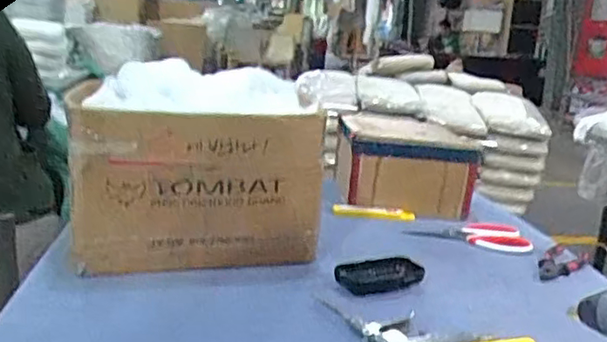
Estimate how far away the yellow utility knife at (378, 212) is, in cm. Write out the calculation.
Edges: (331, 209), (415, 216)
Physical size across the line of sight ≈ 14.0 cm
Apparent size = sqrt((415 - 331)^2 + (216 - 209)^2) = 84 px
Focal length ≈ 610 px
Depth = focal length * physical size / apparent size = 610 * 14.0 / 84 = 101.7 cm
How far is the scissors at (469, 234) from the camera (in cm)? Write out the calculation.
Edges: (408, 230), (527, 252)
Physical size across the line of sight ≈ 18.9 cm
Apparent size = sqrt((527 - 408)^2 + (252 - 230)^2) = 121 px
Depth = focal length * physical size / apparent size = 610 * 18.9 / 121 = 95.3 cm
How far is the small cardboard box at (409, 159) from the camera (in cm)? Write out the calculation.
Edges: (336, 153), (477, 178)
Physical size across the line of sight ≈ 25.7 cm
Apparent size = sqrt((477 - 336)^2 + (178 - 153)^2) = 143 px
Depth = focal length * physical size / apparent size = 610 * 25.7 / 143 = 109.6 cm
